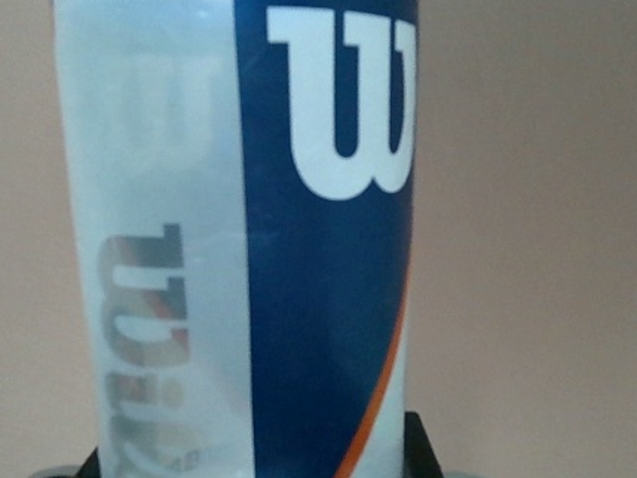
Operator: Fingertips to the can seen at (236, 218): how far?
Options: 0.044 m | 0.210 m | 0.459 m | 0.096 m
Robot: 0.096 m
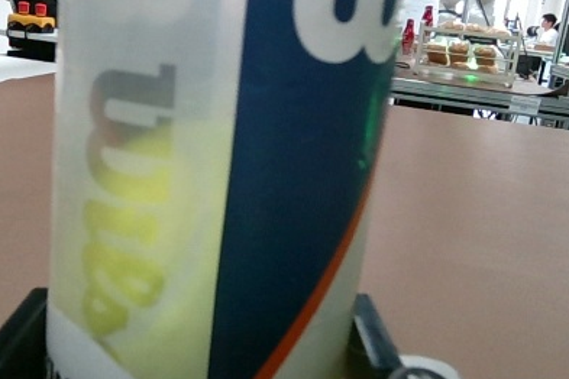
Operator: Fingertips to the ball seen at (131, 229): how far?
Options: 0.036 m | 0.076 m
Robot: 0.076 m
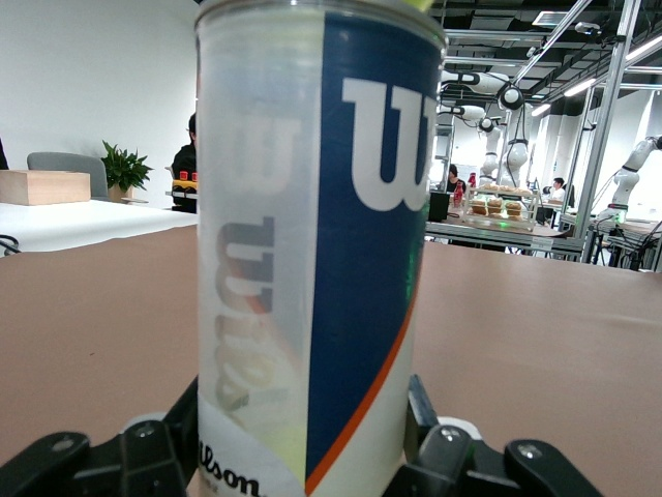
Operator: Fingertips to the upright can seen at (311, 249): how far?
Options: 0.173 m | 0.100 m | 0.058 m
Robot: 0.100 m
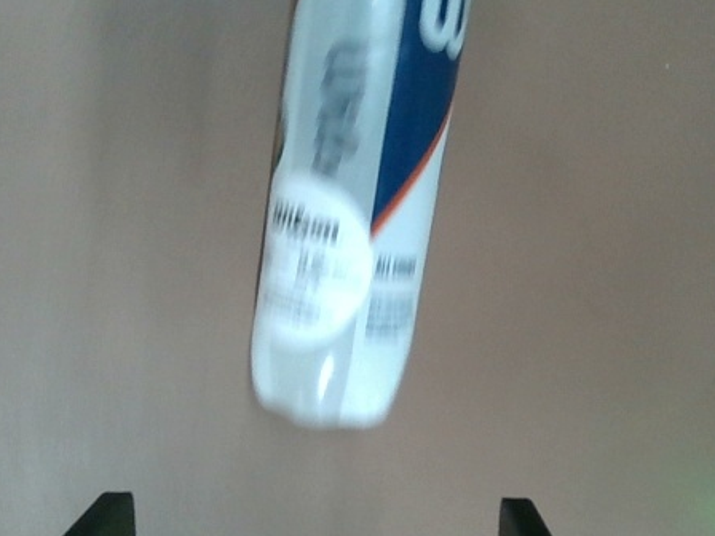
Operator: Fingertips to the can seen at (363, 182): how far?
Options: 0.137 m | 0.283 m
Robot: 0.137 m
